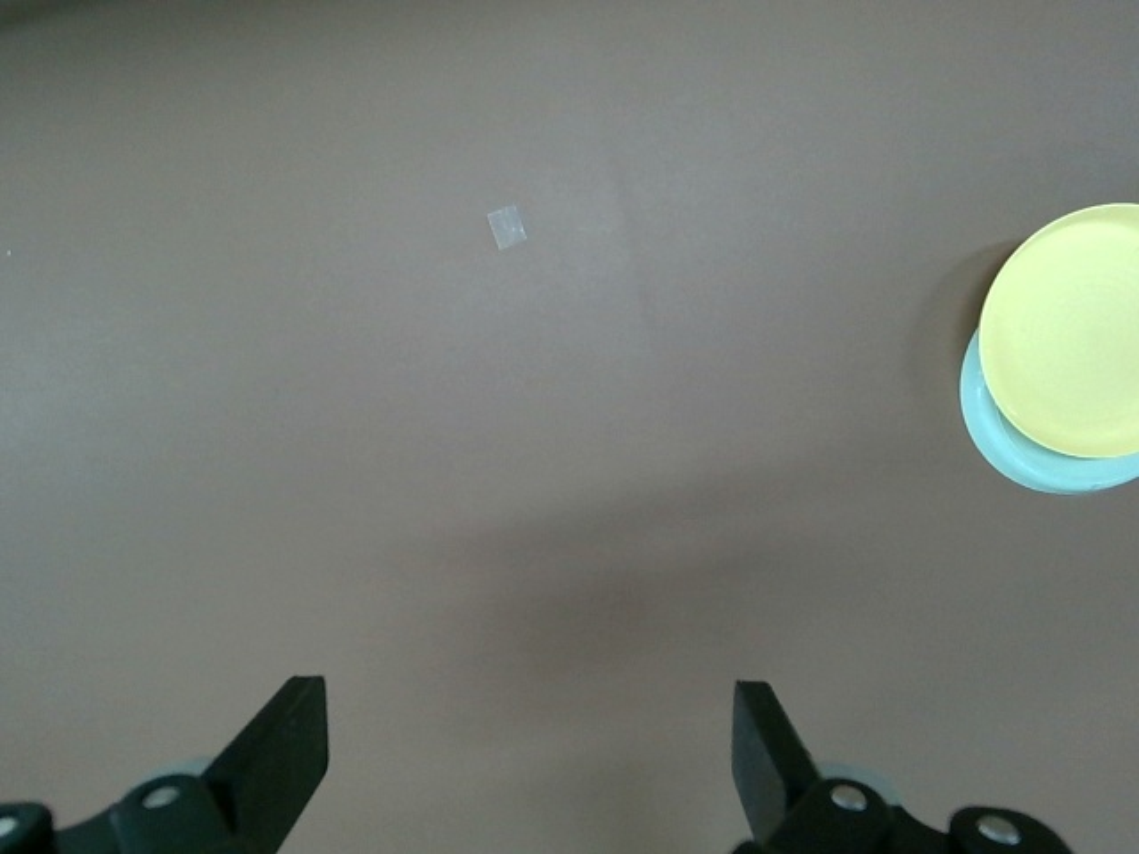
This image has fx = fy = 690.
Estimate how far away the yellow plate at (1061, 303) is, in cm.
51.6
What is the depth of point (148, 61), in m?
0.547
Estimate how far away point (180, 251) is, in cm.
56.9
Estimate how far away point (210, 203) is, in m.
0.561
